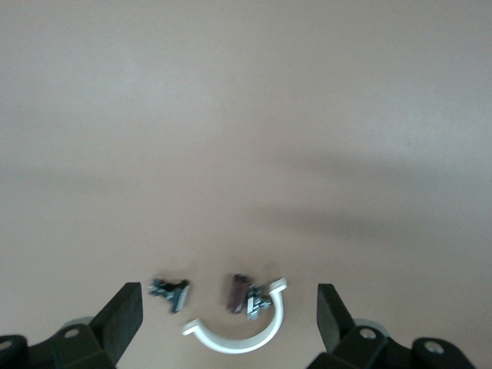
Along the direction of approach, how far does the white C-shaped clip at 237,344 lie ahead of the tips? about 0.353 m
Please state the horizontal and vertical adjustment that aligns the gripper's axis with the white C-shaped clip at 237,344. left: 0.009 m / down: 0.255 m
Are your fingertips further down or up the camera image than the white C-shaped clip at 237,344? up
